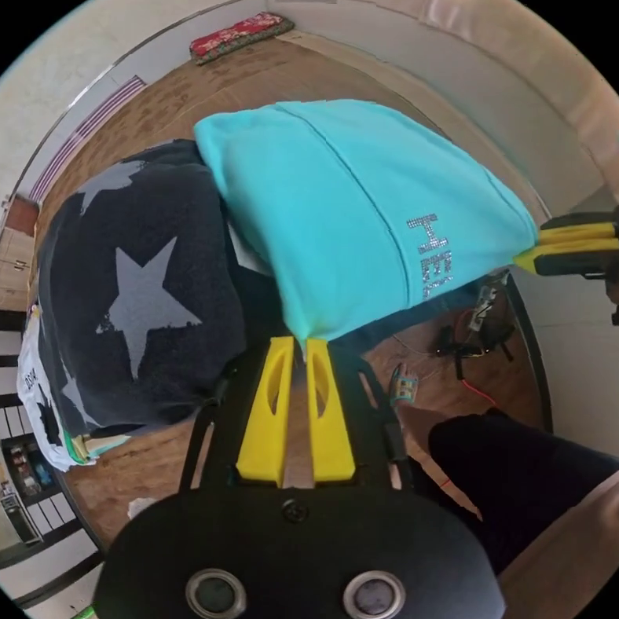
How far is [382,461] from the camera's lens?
5.7 centimetres

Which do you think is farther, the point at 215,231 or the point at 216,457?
the point at 215,231

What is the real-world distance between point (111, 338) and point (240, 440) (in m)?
0.138

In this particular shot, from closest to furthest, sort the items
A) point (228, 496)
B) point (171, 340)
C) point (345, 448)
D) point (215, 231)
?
point (228, 496) < point (345, 448) < point (171, 340) < point (215, 231)

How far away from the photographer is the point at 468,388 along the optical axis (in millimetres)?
833

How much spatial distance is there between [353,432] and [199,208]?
19.7 cm

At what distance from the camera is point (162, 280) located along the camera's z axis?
5.59 inches

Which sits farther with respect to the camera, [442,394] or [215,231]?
[442,394]

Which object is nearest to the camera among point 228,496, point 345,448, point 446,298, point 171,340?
point 228,496

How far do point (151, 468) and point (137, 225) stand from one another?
1546mm

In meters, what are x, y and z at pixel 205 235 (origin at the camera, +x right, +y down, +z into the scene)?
(-0.083, -0.062, 0.164)

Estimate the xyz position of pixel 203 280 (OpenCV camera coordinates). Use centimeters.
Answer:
(-7.9, -2.3, 15.4)

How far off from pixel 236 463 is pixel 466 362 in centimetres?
113.0

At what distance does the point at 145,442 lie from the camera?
3.120ft

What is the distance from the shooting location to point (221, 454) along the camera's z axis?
0.191 feet

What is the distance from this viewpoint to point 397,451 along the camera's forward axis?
2.35 inches

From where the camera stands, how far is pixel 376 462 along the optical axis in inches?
2.24

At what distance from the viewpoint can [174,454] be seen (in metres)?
0.924

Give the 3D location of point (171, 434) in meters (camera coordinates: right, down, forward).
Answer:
(-0.757, 0.658, 0.939)

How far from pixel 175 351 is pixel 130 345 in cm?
3.7

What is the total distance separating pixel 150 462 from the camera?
36.74 inches

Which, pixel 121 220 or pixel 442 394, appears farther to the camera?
pixel 442 394

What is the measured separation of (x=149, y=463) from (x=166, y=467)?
149 mm
